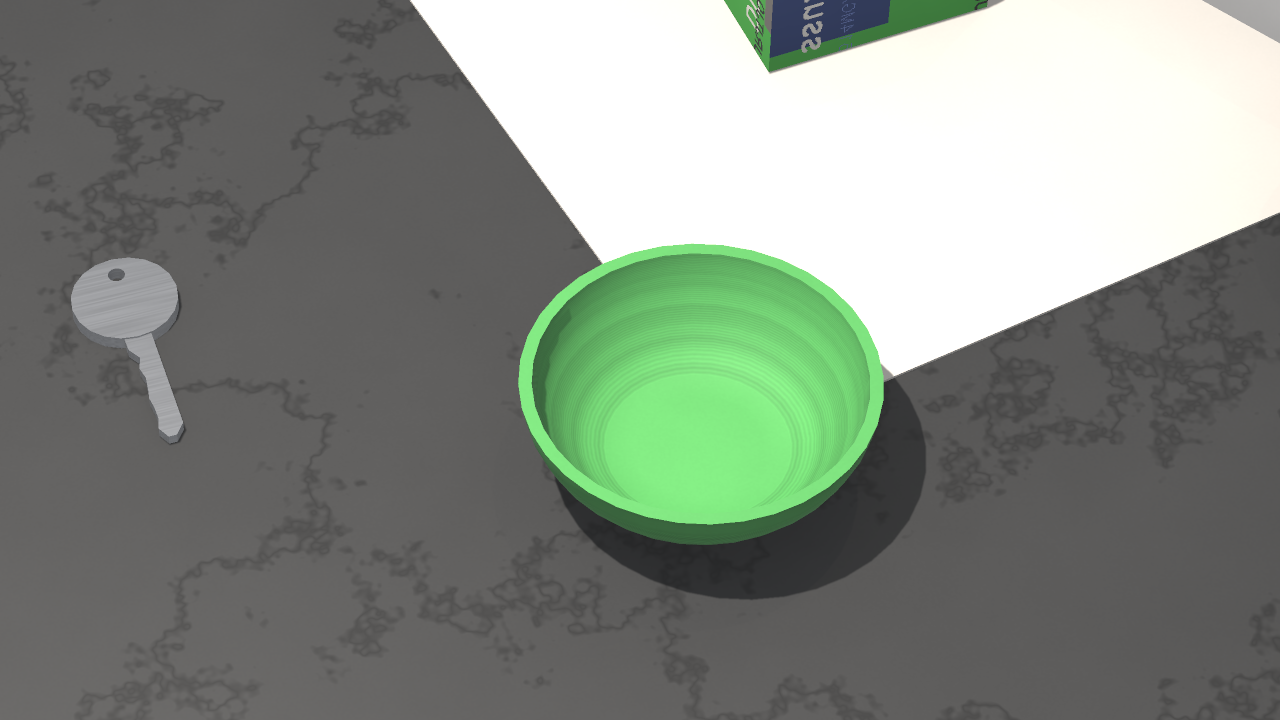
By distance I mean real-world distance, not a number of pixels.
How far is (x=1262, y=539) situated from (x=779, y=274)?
0.125 meters

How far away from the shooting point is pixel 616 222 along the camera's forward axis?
39.71 inches

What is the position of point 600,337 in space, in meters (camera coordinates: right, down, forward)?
(-0.009, -0.005, 0.967)

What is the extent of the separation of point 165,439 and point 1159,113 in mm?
260

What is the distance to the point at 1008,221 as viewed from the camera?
1.011m

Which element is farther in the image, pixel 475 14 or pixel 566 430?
pixel 475 14

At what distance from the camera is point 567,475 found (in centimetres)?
92.3

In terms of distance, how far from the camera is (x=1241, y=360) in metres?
0.985

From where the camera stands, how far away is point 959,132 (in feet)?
3.379

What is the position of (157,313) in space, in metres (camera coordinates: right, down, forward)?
(-0.113, -0.011, 0.983)

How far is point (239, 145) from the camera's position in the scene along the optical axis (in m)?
1.023

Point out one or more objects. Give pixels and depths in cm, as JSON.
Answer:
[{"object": "key", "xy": [133, 324], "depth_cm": 98.1}]

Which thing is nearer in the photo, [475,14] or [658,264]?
[658,264]

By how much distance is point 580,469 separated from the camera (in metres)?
0.947

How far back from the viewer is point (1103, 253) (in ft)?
3.298

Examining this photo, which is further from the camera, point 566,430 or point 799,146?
point 799,146

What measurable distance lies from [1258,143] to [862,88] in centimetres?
9.8

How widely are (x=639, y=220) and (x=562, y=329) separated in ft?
0.198
